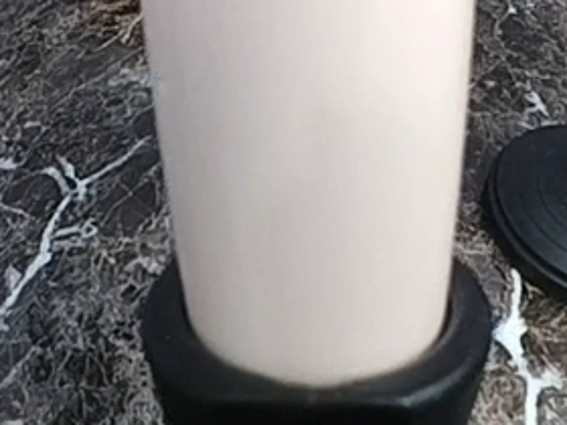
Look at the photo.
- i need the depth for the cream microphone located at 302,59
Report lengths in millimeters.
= 53
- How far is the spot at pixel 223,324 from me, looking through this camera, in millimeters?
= 68
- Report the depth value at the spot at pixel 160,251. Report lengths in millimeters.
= 315
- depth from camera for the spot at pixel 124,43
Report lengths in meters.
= 0.414
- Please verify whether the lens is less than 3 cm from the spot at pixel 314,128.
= No.
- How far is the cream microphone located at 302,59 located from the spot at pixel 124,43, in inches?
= 15.2
